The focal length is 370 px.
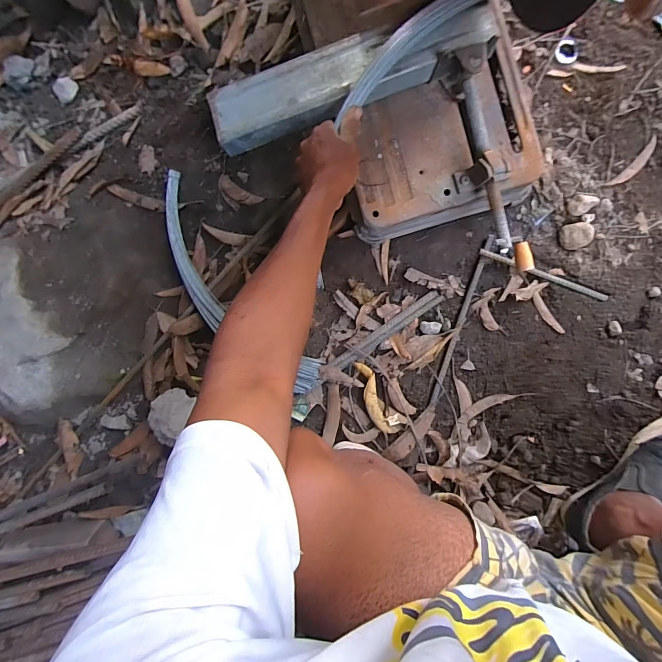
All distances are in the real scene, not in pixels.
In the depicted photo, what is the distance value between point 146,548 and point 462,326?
0.529m

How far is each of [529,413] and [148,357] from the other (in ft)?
2.188

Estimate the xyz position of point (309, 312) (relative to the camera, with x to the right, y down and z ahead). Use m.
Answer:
(-0.023, -0.020, 0.385)

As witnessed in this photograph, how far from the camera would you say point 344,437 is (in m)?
0.640

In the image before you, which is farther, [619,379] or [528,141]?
[619,379]

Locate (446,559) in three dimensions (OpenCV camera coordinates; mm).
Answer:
(109, 216, 350)

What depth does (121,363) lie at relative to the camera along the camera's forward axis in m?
0.662

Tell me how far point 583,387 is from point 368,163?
0.491 meters

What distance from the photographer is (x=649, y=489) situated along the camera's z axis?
511 mm

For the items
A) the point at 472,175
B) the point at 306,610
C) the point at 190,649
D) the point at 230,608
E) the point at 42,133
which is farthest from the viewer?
the point at 42,133

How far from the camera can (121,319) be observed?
2.152 ft

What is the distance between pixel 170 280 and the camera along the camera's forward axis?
689mm

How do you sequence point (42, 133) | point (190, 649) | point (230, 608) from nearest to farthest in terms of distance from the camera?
point (190, 649), point (230, 608), point (42, 133)

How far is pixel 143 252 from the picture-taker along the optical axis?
66.8 centimetres

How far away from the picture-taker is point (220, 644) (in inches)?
7.22

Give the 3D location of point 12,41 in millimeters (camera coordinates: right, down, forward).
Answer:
(-571, -519, 640)

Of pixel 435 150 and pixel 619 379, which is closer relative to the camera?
pixel 435 150

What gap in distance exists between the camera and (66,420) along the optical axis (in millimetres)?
660

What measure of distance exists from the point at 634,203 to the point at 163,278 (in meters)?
0.794

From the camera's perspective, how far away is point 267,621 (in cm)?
22.4

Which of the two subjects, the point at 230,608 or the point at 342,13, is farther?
the point at 342,13

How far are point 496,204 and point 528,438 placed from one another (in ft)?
1.251

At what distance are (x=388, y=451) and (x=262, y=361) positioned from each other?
14.94 inches
